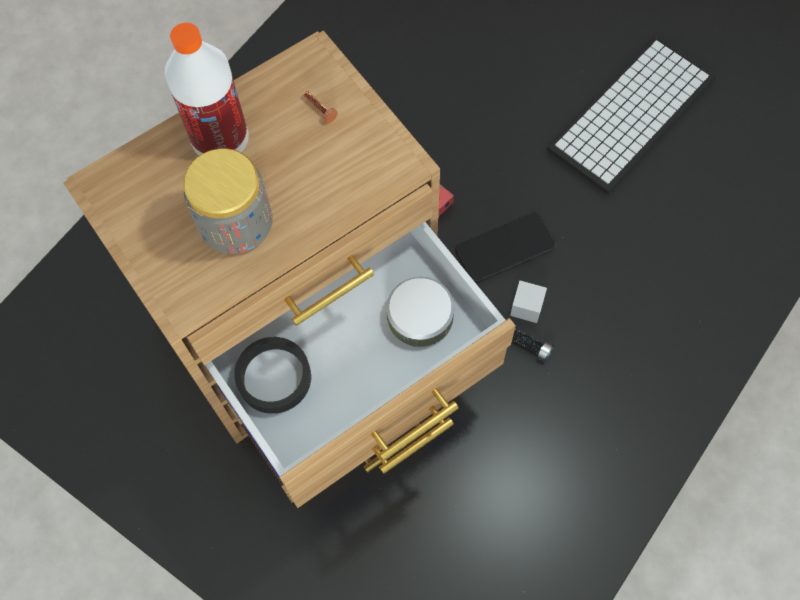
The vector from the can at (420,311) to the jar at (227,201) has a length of 30.9 cm.
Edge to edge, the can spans 8.2 cm.
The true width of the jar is 8.1 cm.
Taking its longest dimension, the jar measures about 12.0 cm.
